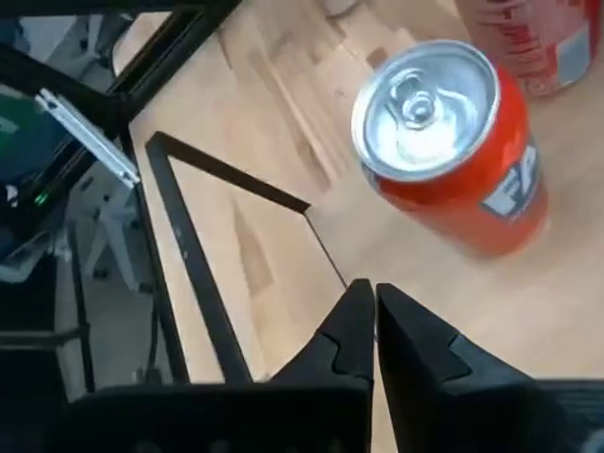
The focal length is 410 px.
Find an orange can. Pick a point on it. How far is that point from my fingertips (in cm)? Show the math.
Where the fingertips would meet: at (383, 296), depth ≈ 10.9 cm
Orange can: at (446, 150), depth ≈ 14.1 cm
Forward = object depth − fingertip depth = 14.1 − 10.9 = 3.2 cm
Right of the fingertips ≈ 2.5 cm
Down from the fingertips ≈ -4.5 cm
Distance = √(forward² + right² + down²) = √(3.2² + 2.5² + (-4.5)²) = 6.1 cm
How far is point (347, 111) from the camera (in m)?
0.380
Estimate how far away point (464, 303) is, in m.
0.241
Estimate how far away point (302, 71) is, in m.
0.424
